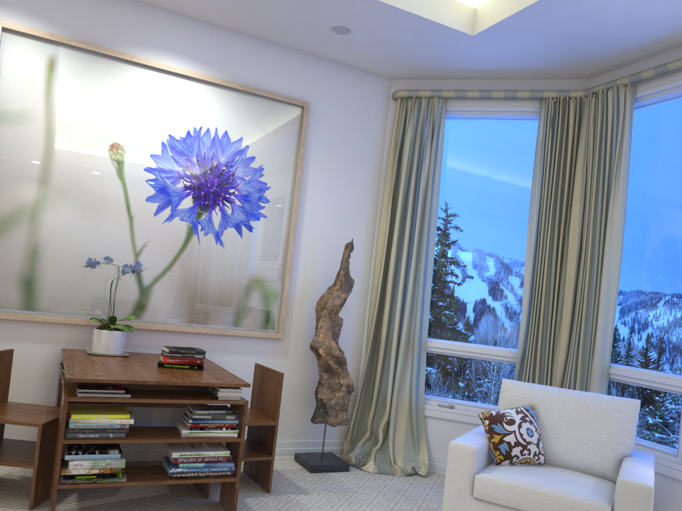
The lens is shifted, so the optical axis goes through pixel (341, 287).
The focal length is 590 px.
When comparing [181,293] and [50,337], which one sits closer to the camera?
[50,337]

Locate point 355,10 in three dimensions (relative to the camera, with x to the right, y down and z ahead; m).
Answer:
(0.08, -1.42, 3.03)

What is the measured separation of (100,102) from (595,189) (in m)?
2.76

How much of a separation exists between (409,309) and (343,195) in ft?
2.76

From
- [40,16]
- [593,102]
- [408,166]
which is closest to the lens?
[40,16]

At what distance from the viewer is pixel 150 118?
323 centimetres

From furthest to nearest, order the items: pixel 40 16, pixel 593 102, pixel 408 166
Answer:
pixel 408 166 > pixel 593 102 > pixel 40 16

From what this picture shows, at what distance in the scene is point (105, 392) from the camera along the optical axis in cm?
237

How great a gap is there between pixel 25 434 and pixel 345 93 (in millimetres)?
2694

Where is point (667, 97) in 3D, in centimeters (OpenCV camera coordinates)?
(174, -101, 315)

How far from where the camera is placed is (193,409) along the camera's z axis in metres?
2.56

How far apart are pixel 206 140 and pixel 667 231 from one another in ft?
8.38

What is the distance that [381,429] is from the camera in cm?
369

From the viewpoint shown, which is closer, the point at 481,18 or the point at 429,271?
the point at 481,18

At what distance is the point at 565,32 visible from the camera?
3025 mm

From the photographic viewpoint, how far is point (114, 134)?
3.15m

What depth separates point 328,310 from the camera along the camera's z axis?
3.51 metres

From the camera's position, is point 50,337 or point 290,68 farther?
point 290,68

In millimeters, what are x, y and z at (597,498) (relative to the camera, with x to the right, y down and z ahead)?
(1007, 830, 2318)

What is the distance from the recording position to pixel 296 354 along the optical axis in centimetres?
368

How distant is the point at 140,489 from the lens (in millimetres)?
2837

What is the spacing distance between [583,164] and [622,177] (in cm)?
29

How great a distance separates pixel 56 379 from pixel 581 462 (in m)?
2.63
